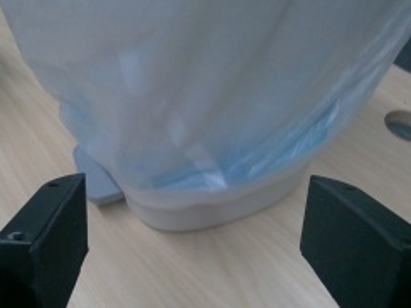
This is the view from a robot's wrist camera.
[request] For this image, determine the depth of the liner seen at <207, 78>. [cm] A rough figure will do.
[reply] About 18 centimetres.
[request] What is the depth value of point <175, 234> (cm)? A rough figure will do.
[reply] About 32 centimetres.
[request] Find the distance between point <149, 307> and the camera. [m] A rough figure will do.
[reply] About 0.27 metres.
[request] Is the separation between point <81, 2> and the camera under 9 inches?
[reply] Yes.
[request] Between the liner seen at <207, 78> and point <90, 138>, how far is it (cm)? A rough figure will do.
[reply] About 10 centimetres.
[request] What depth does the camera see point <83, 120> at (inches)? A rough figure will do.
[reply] About 9 inches.
